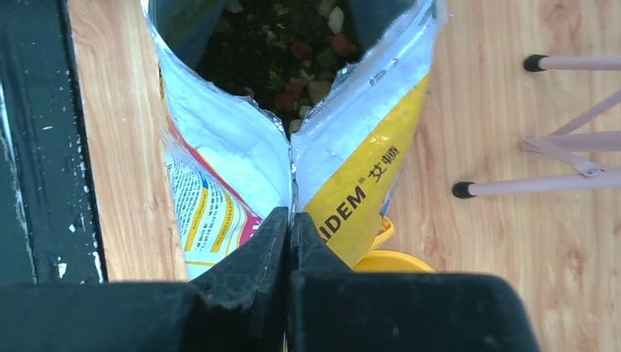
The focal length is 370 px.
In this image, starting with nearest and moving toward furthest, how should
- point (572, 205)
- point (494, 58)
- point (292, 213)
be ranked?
point (292, 213) → point (494, 58) → point (572, 205)

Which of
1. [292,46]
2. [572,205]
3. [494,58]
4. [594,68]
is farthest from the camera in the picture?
[572,205]

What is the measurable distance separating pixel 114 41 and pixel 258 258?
36.9 centimetres

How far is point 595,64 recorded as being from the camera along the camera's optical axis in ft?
1.137

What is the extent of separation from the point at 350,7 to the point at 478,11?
0.230 meters

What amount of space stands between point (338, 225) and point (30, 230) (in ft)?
1.200

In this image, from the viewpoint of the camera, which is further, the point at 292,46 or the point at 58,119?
the point at 58,119

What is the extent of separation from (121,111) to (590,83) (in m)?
0.548

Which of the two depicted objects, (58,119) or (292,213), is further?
(58,119)

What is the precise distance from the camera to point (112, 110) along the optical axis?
375 mm

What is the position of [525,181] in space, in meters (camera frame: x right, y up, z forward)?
(0.201, -0.005, 0.344)

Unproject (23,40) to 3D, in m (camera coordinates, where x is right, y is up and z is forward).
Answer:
(-0.284, 0.134, 0.356)

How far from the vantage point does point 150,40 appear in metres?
0.376

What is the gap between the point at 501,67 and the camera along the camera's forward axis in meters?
0.436

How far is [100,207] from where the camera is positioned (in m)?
0.379

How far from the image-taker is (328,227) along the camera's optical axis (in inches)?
6.14

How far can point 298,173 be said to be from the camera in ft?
0.466

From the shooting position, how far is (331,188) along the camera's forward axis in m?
0.150

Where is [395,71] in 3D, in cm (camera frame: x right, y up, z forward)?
(3.3, 4.0, 14.3)

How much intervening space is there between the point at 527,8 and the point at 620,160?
22.8cm

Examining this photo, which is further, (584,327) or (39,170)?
(584,327)

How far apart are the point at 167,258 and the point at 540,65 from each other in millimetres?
465

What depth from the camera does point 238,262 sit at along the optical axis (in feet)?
0.301
